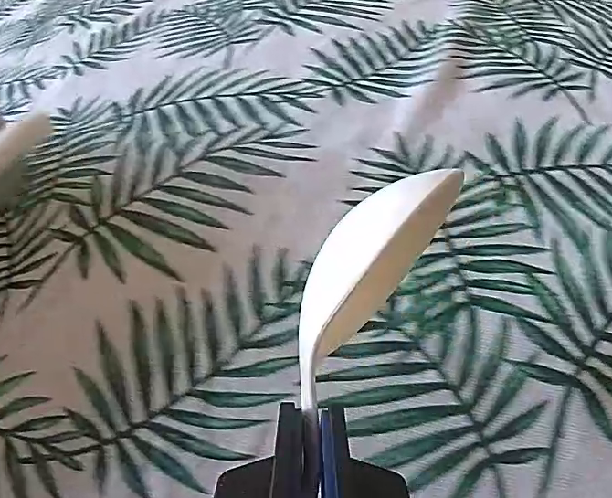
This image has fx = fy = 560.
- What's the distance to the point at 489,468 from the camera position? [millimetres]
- The point at 489,468 sits about 149 mm away.
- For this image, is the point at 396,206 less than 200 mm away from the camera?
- yes
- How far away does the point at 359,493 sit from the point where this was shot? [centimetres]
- Roughly 8.9 cm.
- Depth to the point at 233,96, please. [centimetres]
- About 30.3 cm.
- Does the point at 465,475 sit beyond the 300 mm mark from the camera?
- no
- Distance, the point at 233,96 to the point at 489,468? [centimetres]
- 23.3 cm or so.
